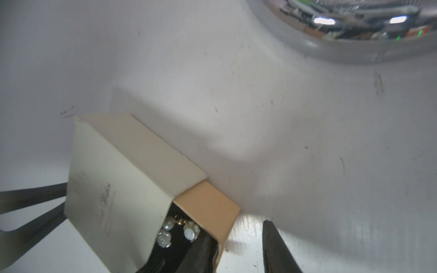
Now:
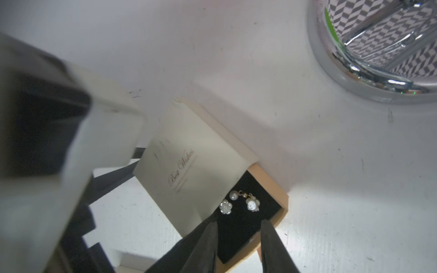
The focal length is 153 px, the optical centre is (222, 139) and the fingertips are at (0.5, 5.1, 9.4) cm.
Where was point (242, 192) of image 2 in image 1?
[178, 218]
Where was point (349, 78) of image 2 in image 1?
[309, 38]
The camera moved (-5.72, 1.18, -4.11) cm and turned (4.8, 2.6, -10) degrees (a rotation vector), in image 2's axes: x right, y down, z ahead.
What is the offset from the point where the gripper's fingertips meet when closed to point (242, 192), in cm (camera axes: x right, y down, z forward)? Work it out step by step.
In image 1: (178, 218)
Lens distortion: small
With the camera's turn undone = (178, 218) rotated by (-4.8, -2.6, 10) degrees = (153, 226)
Disparity in x = 153 - 242 = -89 px
Pixels from centre = 153 - 222 = -69 px
Depth = (focal length * move right - pixels from centre * move ahead) / disparity = (153 * (-5.72) - (-69) * (-4.11)) / (-89) = (-875.16 - 283.59) / (-89) = -1158.75 / (-89) = 13.0 cm
Right of the camera ≈ 1.7 cm
Down from the camera ≈ 4.2 cm
Offset = (right, down, depth) - fingertips = (1.7, 4.2, 13.0) - (0.5, 5.1, 9.4) = (1.2, -0.9, 3.6) cm
Between the fingers? no
